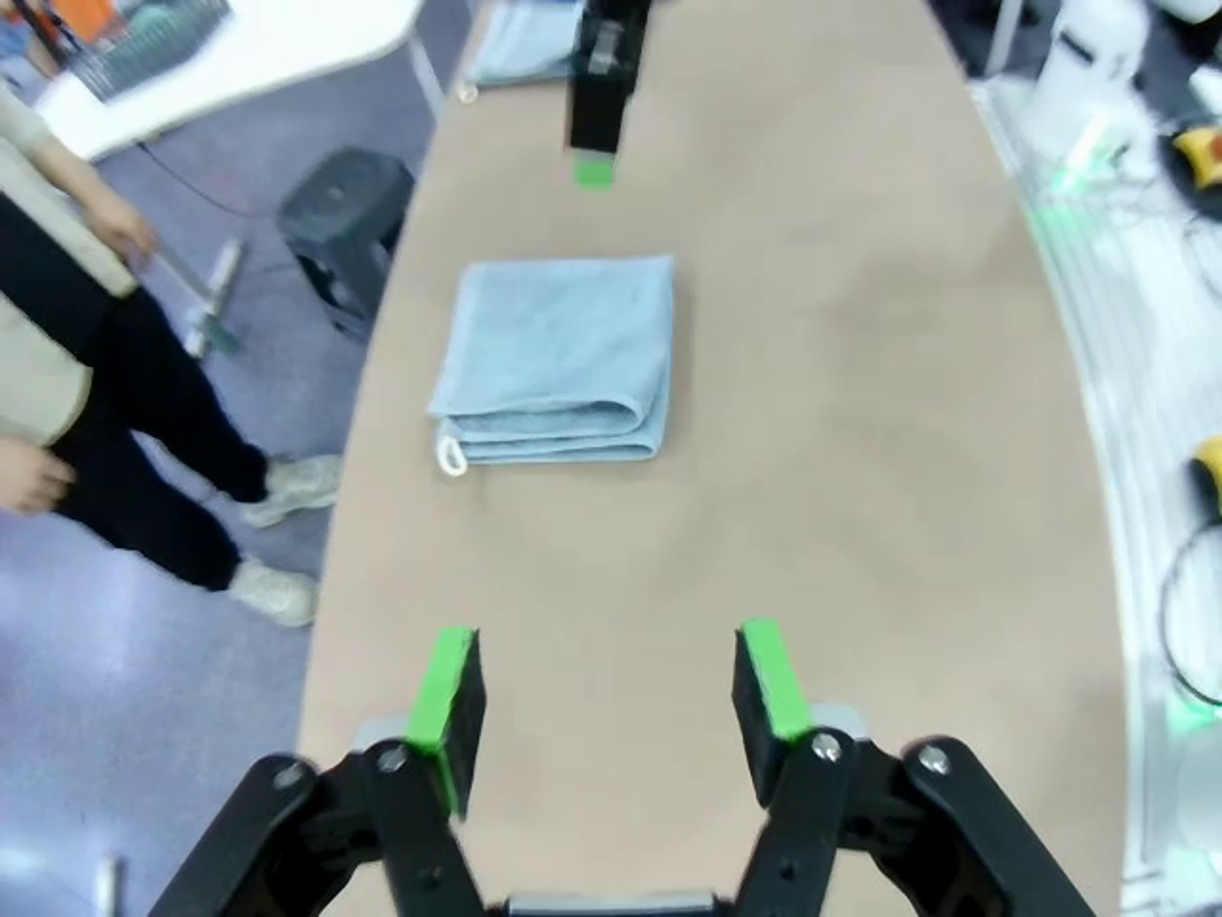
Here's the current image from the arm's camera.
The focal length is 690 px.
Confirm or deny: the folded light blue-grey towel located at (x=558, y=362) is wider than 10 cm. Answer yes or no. Yes.
